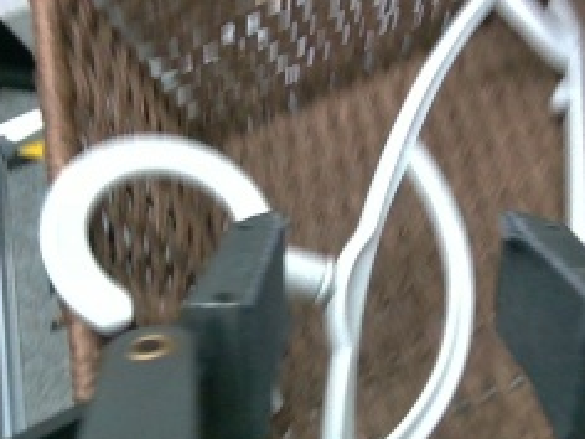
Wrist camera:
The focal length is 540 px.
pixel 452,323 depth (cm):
21.6
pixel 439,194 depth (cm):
23.6
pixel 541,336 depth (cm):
8.3
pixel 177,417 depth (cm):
5.9
